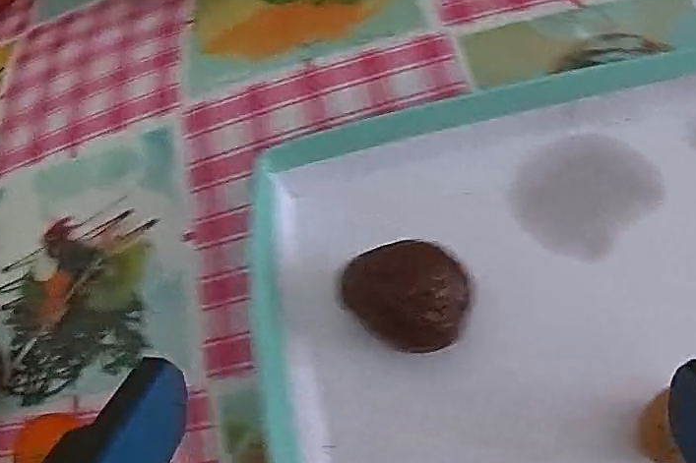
**Question:** For a person standing opposite the camera and facing it, which side of the small tan fruit at <653, 429> is the dark brown fruit at <406, 295> on from their point of view, right or left?
**Answer:** right

**Question:** If someone meant to list the dark brown fruit at <406, 295> and the small tan fruit at <653, 429> from right to left but mistakenly went left to right, which would they name first, the small tan fruit at <653, 429> or the dark brown fruit at <406, 295>?
**Answer:** the dark brown fruit

**Question:** If you slide a card upward over the picture from the bottom, which of the small tan fruit at <653, 429> or the dark brown fruit at <406, 295> disappears later?
**Answer:** the dark brown fruit

**Question:** Discarding the one that sits lower in the picture, which of the small tan fruit at <653, 429> or the dark brown fruit at <406, 295> is kept?
**Answer:** the dark brown fruit

